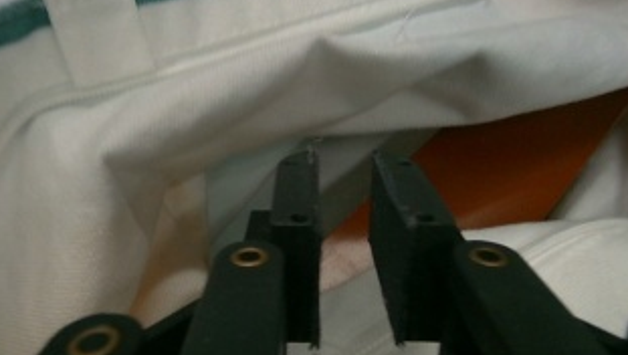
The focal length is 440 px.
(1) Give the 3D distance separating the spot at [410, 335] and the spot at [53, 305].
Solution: 7.7 cm
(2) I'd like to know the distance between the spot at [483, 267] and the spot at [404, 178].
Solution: 3.0 cm
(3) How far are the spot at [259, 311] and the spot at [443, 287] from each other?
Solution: 3.6 cm
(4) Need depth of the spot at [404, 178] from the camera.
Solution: 9.3 cm
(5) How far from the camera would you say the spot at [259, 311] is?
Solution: 5.9 cm
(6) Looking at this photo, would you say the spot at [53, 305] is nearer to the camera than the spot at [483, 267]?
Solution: no
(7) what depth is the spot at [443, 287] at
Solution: 7.9 cm
